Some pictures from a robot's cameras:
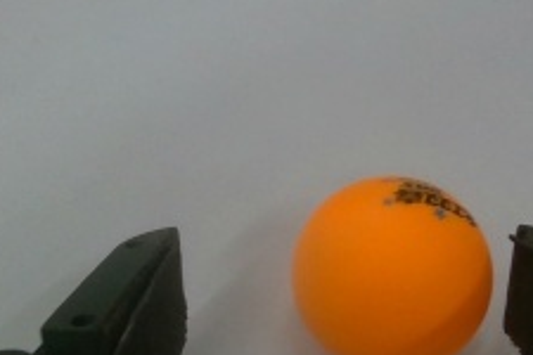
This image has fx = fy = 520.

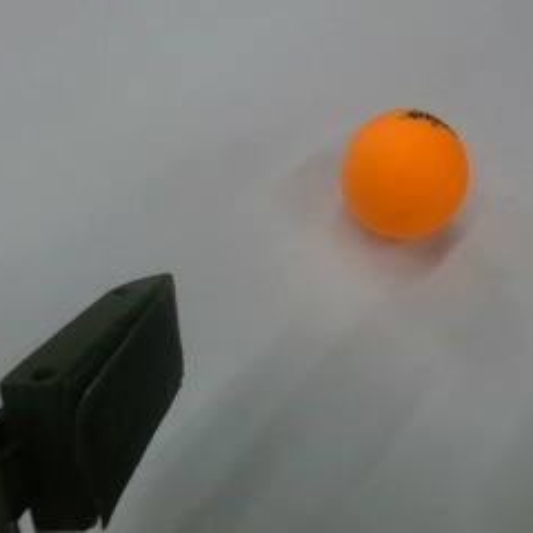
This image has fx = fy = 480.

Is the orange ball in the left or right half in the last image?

right

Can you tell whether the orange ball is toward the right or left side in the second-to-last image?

right

